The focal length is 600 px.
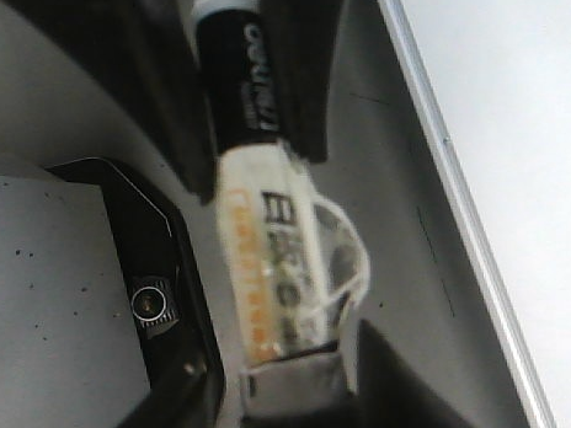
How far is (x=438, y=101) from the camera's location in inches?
15.96

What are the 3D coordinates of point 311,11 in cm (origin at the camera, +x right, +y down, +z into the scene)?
(0.4, -3.1, 9.5)

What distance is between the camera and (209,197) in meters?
0.128

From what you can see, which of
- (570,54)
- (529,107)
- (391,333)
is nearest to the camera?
(570,54)

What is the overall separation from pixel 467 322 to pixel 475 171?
716 millimetres

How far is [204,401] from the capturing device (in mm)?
91

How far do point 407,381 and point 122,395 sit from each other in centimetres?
71.1

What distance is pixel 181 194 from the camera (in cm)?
106.7

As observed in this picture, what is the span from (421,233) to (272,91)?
3.261 ft

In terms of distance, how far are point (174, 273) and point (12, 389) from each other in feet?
1.265

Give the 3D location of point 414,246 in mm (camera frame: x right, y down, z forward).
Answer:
(227, 58, 1072)

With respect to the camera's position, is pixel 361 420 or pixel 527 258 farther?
pixel 527 258

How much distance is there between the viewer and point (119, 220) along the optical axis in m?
0.920

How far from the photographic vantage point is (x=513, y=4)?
1.159 ft

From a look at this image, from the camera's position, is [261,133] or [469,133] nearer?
[261,133]

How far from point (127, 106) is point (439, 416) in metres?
0.070

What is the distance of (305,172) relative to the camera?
12.0 centimetres

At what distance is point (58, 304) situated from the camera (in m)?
0.670

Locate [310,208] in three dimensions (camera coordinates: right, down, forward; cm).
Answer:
(0.5, -0.1, 11.6)

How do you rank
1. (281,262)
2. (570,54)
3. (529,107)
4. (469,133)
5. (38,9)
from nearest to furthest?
(38,9), (281,262), (570,54), (529,107), (469,133)

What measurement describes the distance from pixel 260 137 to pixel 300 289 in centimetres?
2.9

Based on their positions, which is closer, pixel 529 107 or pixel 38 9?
pixel 38 9

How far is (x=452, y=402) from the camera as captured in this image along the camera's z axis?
1.017m
